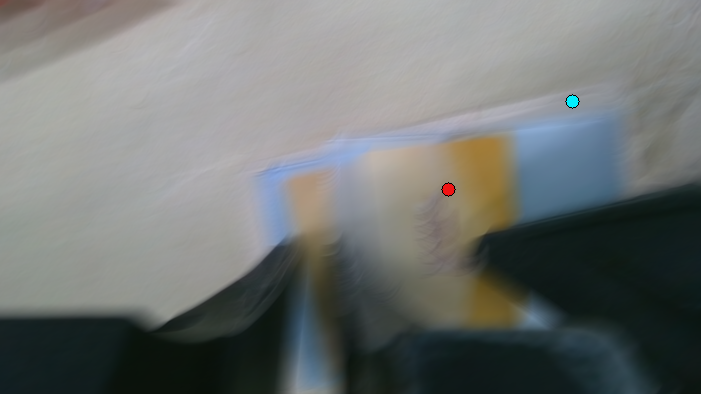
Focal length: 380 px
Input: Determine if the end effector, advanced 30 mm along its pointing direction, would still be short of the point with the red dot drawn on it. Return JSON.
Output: {"estimate": false}
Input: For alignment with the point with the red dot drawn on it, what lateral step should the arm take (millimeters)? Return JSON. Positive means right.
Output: {"right_mm": 51}
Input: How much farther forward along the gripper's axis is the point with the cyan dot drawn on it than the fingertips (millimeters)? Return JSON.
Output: {"estimate_mm": 45}
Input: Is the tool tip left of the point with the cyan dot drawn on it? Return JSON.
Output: {"estimate": true}
